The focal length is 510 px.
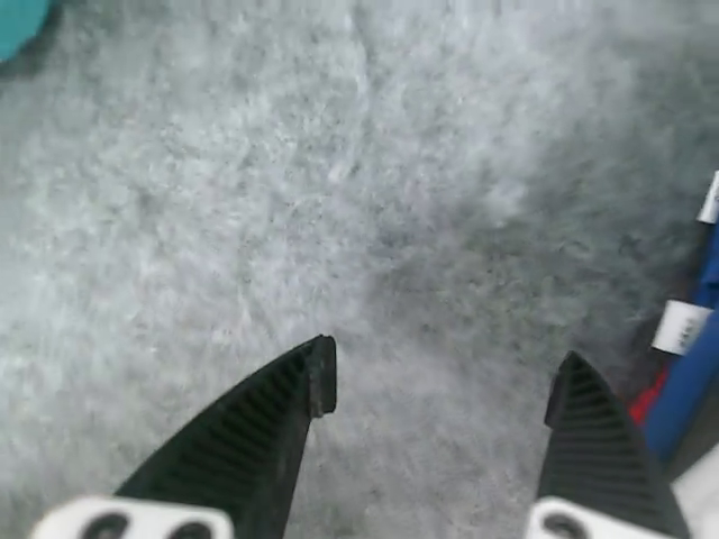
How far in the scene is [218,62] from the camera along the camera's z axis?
122mm

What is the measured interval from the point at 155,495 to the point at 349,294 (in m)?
0.08

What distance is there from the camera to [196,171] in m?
0.13

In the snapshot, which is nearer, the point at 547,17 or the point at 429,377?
the point at 547,17

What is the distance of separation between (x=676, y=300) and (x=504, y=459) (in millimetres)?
71

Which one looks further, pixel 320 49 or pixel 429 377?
pixel 429 377

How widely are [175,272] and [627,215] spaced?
12.3 centimetres

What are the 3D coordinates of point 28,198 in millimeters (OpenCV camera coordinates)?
(-88, -18, 130)

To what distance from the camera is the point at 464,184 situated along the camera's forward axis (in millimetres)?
133

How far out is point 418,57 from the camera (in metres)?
0.12

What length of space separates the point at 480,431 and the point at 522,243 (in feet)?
0.20

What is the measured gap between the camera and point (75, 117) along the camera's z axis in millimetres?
125

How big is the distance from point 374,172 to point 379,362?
0.182 feet

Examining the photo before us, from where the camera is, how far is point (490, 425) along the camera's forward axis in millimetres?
158

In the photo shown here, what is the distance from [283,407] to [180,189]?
0.213 feet

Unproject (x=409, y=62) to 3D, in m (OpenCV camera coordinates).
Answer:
(0.009, -0.051, 0.123)

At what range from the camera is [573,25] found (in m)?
0.12

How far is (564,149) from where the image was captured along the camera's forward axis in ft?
0.43

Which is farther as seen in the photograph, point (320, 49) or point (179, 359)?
point (179, 359)

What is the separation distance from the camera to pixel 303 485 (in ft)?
0.53

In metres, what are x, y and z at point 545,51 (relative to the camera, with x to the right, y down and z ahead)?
(0.043, -0.053, 0.124)
